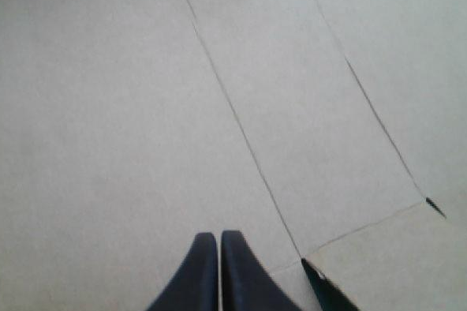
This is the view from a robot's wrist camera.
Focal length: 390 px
What's the left-right and up-down distance between where the gripper is pointing and the board seen at (123, 106)? I need it in inches. Tell me briefly.
The offset is 2.2 in to the left and 0.7 in up.
If the hand keeps moving straight where it points, how far until the fingertips are level with the board seen at (123, 106)? I need it in inches. Tell me briefly.
I'd say 5.3 in.
